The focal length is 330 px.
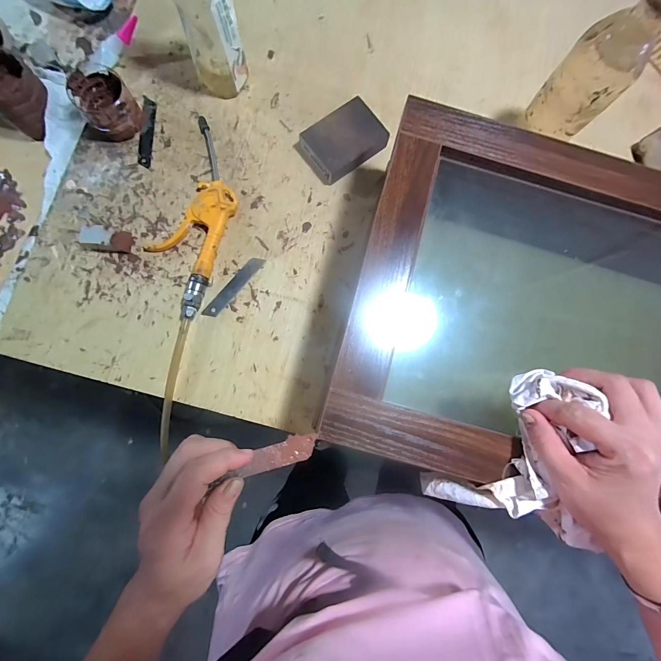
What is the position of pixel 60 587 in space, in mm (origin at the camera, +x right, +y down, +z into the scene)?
(-1029, 979, 1253)

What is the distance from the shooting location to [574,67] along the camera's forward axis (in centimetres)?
34.7

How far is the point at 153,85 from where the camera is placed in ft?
1.46

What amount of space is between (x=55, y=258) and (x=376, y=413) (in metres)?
0.43

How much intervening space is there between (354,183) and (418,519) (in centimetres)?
43.0

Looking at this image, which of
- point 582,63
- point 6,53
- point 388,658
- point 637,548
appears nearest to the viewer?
point 388,658

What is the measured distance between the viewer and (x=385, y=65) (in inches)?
18.77

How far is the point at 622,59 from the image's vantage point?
318 mm

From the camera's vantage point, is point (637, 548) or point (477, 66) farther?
point (477, 66)

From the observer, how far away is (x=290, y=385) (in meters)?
0.41

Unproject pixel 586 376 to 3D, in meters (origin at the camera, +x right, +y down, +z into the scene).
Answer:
(0.208, 0.037, 0.267)

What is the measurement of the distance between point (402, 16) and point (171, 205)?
1.448 feet

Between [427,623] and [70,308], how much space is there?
479 millimetres

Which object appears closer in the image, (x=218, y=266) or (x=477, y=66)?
(x=218, y=266)

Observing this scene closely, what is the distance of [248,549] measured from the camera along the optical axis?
459 mm

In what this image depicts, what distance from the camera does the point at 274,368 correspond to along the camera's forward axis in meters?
0.41

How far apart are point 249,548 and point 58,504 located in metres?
1.21

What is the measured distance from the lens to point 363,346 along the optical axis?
0.972 feet

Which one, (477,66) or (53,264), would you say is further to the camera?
(477,66)

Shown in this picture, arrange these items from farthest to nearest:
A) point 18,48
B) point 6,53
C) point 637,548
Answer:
point 18,48 → point 6,53 → point 637,548

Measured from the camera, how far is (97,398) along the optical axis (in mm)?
1221

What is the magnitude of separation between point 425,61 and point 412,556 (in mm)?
640

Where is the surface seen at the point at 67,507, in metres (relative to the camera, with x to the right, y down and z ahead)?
(-0.982, 0.662, 1.228)
